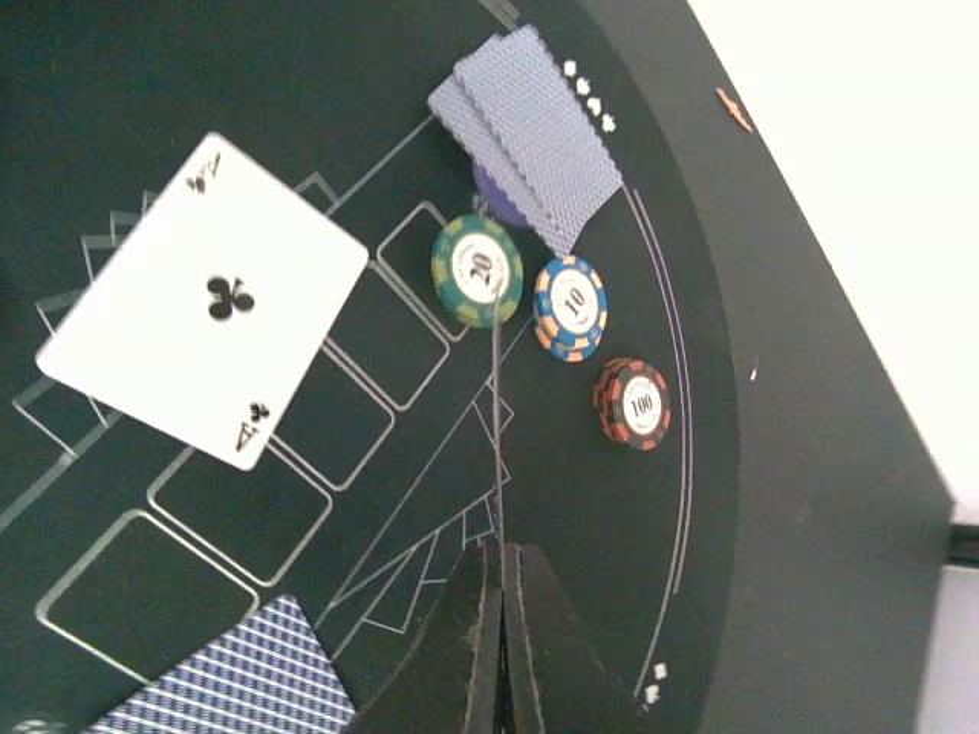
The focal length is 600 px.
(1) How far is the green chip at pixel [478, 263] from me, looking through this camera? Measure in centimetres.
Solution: Approximately 22.3 centimetres.
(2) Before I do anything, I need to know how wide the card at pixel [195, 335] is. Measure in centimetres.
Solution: Approximately 6.2 centimetres.
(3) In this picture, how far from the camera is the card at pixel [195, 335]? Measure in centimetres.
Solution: Approximately 17.4 centimetres.
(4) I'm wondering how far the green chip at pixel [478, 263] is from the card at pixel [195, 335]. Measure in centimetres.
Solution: Approximately 10.0 centimetres.
